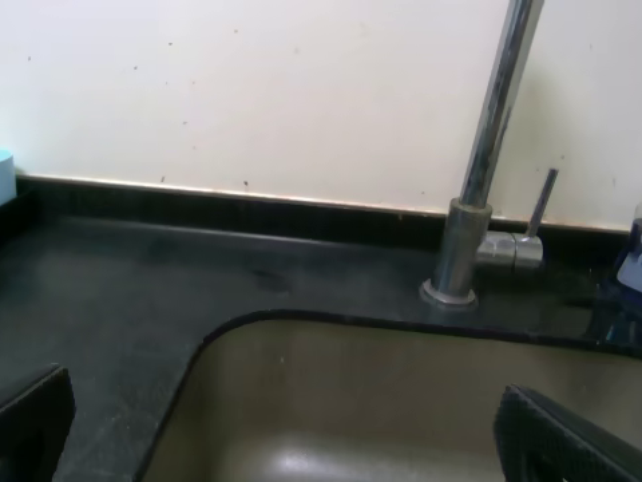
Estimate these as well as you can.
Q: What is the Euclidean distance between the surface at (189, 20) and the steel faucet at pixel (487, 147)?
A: Taking depth into account, the surface at (189, 20) and the steel faucet at pixel (487, 147) are 32.0 cm apart.
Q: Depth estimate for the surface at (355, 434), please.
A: The camera is separated from the surface at (355, 434) by 47.1 cm.
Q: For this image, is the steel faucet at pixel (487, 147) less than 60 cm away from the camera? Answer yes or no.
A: yes
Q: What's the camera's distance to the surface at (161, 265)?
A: The surface at (161, 265) appears at a camera distance of 45.9 cm.
